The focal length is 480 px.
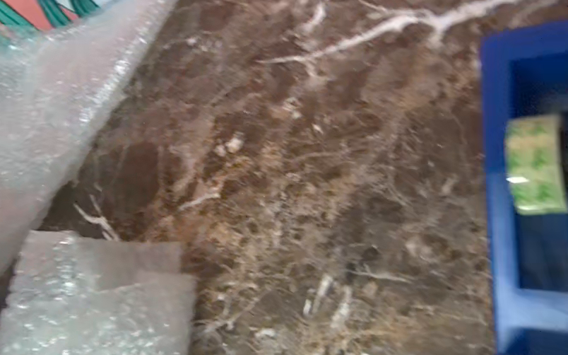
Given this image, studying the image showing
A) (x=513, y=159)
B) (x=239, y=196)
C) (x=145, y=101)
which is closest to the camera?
(x=513, y=159)

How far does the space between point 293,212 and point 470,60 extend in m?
0.14

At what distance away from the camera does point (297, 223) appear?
1.041 feet

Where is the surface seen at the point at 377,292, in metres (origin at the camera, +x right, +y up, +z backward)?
(0.056, -0.062, -0.273)

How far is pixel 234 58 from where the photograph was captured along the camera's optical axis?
15.16 inches

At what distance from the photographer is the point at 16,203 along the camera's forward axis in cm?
47.0

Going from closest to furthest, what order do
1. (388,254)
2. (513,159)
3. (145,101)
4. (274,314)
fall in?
(513,159) < (388,254) < (274,314) < (145,101)

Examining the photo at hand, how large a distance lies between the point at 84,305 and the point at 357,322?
0.17 m

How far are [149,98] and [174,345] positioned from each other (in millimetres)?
204

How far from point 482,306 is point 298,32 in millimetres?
217

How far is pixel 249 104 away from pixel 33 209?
9.38 inches

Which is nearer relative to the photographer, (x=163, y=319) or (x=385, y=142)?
(x=385, y=142)

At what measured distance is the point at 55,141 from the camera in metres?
0.47

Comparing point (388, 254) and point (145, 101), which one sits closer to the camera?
point (388, 254)

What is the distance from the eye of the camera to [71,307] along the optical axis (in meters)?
0.31

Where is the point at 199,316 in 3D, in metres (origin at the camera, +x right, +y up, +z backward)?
(-0.056, -0.091, -0.352)

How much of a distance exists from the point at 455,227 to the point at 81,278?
0.23m

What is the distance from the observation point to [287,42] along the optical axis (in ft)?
1.16

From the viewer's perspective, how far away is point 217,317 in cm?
34.3

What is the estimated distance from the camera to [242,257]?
1.114 feet

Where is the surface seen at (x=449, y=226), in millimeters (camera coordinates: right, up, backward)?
(94, -26, -255)

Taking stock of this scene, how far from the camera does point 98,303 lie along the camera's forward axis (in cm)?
31.4

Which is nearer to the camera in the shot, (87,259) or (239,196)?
(87,259)
